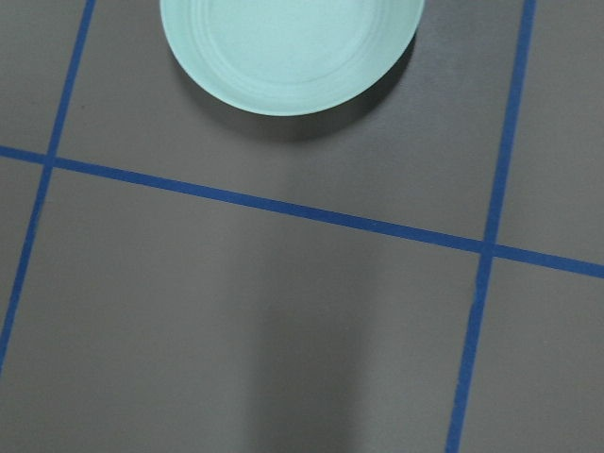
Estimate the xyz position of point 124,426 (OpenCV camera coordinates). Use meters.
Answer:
(-0.159, 0.179, 0.387)

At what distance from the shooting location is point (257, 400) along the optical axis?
373 mm

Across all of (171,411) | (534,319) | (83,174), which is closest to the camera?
(534,319)

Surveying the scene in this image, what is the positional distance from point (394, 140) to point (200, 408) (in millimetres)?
287

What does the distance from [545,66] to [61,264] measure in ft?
1.518

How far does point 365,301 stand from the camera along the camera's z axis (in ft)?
1.203

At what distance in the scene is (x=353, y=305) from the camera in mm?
368

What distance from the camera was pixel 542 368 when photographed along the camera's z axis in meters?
0.343

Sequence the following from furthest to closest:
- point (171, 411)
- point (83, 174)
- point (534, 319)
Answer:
point (83, 174), point (171, 411), point (534, 319)

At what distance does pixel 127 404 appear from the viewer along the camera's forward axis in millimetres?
388

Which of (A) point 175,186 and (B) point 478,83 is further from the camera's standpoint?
(A) point 175,186

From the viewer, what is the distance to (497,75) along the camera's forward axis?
366 millimetres

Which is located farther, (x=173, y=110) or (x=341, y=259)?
(x=173, y=110)

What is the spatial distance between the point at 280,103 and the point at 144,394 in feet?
0.927

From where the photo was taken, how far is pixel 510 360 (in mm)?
347

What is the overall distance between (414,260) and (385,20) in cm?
20.5

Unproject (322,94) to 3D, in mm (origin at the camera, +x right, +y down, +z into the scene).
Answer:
(17, -110, 369)

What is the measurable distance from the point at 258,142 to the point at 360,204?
10.7 cm

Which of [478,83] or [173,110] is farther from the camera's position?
[173,110]

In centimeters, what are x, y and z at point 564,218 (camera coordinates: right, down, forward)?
(21.1, -0.5, 34.9)

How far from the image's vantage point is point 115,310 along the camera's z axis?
0.397 m

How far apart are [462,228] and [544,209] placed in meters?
0.065

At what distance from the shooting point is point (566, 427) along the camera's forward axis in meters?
0.337
